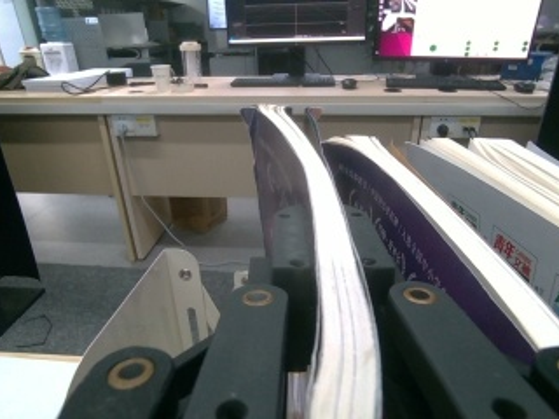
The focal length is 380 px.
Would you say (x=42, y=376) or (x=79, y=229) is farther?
(x=79, y=229)

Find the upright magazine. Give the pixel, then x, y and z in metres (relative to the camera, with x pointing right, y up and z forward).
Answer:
[332, 288], at (0.010, -0.016, 0.074)

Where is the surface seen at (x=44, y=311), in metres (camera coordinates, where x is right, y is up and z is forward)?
(-0.895, -0.390, 1.446)

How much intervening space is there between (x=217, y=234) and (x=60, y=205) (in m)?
1.089

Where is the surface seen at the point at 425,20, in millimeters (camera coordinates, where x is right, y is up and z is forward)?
(599, 778, 1546)

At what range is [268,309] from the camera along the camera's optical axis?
6.6 cm

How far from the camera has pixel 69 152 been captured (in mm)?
1533

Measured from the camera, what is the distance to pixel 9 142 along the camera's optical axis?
5.011 feet

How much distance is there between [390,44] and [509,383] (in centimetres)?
179.6

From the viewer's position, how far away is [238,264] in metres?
1.735

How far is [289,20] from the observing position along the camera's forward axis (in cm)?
163.7

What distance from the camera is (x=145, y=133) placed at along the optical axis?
1461mm

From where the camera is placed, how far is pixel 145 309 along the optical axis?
0.250 m

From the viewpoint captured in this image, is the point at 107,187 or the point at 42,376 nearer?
the point at 42,376

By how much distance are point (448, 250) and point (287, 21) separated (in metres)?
1.754

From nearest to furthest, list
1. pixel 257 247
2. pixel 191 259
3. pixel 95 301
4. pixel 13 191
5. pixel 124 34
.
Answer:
pixel 191 259
pixel 13 191
pixel 95 301
pixel 257 247
pixel 124 34

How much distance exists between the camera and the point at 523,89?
4.444 feet

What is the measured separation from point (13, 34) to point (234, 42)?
4.005m
